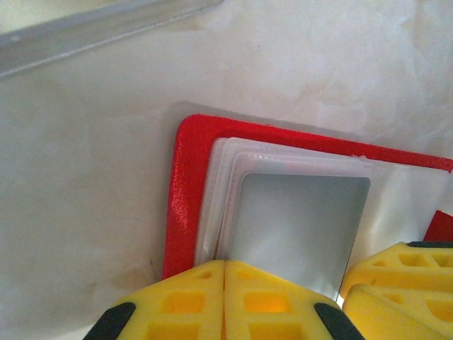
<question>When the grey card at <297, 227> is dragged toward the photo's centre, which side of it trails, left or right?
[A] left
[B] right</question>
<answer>[B]</answer>
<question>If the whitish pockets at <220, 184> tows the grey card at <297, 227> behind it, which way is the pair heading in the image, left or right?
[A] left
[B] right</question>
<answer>[A]</answer>
